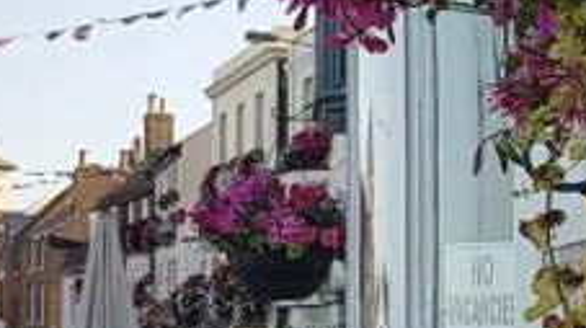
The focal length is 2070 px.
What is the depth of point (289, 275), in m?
7.707
